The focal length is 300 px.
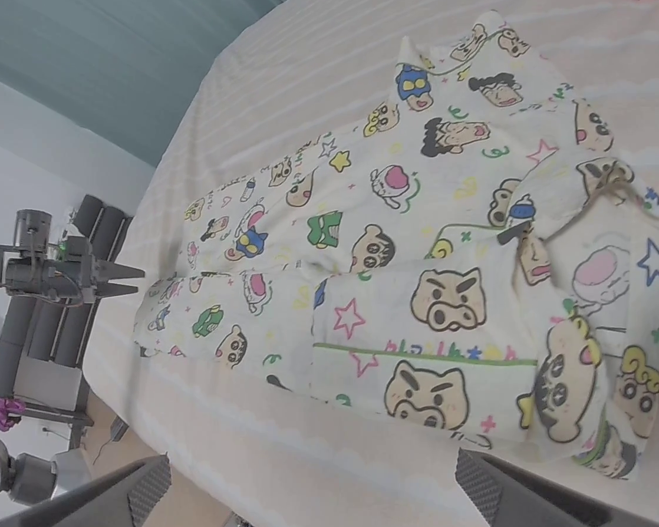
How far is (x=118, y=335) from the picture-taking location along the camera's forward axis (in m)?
0.56

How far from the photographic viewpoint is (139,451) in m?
1.09

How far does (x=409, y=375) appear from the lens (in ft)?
0.55

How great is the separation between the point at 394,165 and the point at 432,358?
0.19m

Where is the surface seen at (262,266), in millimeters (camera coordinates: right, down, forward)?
(-76, 2, 344)

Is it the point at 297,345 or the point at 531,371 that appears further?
the point at 297,345

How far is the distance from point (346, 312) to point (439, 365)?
0.269 feet

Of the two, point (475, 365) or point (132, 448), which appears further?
point (132, 448)

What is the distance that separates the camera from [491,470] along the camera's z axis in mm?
67

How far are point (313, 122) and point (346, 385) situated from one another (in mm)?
364

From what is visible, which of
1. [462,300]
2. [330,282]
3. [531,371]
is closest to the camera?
[531,371]

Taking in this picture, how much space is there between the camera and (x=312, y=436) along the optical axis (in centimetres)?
21.7

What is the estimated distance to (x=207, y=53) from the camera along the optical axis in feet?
4.56

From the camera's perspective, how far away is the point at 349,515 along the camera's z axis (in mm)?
174

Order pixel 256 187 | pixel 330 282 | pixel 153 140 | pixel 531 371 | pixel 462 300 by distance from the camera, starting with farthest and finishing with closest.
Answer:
pixel 153 140
pixel 256 187
pixel 330 282
pixel 462 300
pixel 531 371

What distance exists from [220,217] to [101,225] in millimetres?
2008

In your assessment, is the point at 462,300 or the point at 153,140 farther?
the point at 153,140

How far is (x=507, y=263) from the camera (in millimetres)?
149

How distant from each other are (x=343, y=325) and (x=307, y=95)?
1.353 ft

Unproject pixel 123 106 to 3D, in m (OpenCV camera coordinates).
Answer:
(-1.303, -1.071, 1.649)

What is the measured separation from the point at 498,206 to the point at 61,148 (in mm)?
2567

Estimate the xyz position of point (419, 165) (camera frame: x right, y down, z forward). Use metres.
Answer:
(0.080, -0.088, 0.268)

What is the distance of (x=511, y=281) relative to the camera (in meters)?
0.14
